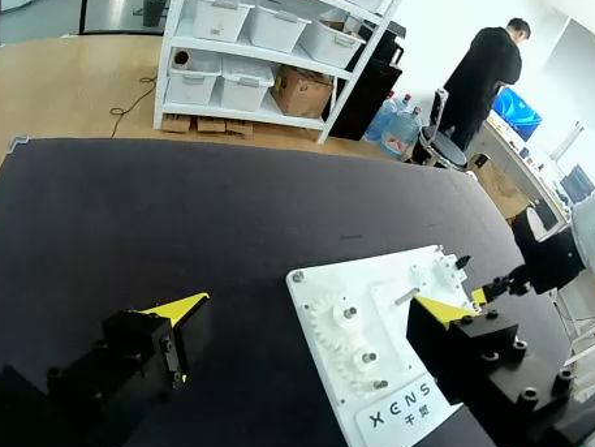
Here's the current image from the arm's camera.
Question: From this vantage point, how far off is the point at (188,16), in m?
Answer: 1.129 m.

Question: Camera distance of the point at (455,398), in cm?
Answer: 6.7 cm.

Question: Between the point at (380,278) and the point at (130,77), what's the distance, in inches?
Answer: 76.5 in.

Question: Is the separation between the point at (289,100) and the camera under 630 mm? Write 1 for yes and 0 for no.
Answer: 0

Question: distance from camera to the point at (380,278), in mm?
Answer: 354 mm.

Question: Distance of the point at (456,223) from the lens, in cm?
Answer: 54.5 cm.

